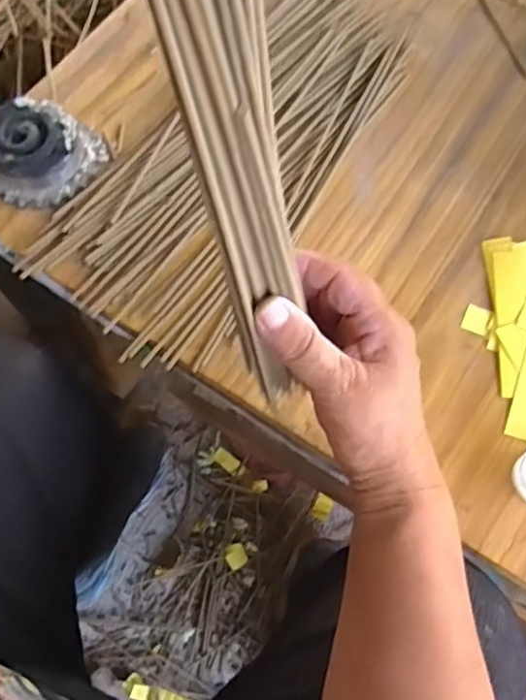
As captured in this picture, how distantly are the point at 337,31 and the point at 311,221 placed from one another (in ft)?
0.60

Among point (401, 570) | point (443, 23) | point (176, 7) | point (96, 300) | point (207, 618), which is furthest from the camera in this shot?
point (207, 618)

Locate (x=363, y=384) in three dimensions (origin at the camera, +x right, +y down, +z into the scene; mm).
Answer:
(46, 17, 277)

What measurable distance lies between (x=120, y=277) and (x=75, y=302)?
0.04 meters

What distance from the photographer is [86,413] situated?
1.633 feet

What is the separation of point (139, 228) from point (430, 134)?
9.49 inches

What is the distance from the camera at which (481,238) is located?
46.0 cm

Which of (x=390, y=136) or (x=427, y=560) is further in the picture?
(x=390, y=136)

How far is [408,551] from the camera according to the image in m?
0.27

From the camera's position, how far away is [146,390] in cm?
86.7

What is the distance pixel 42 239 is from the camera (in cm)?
45.8

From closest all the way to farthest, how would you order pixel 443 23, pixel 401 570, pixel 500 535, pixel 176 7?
1. pixel 176 7
2. pixel 401 570
3. pixel 500 535
4. pixel 443 23

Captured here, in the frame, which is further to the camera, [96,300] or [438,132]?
[438,132]

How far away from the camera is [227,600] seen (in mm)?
743

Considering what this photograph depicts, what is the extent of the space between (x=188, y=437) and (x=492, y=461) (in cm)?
51.9

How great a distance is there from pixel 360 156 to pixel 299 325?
265 millimetres

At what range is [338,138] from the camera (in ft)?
1.62

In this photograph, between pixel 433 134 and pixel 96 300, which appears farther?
pixel 433 134

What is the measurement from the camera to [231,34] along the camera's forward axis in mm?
186

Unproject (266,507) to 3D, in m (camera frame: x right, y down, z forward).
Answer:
(0.004, 0.210, 0.785)

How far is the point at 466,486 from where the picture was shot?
0.38m

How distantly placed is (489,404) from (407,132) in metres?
0.23

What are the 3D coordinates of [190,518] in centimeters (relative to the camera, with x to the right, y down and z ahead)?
(-9.7, 22.6, 79.0)
